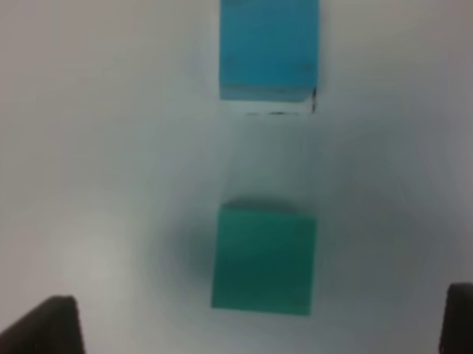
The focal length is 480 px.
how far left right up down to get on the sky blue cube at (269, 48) right 1.2 centimetres, up 5.2 centimetres
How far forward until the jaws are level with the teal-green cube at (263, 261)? 7.0 centimetres
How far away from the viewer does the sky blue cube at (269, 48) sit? 19.6 centimetres
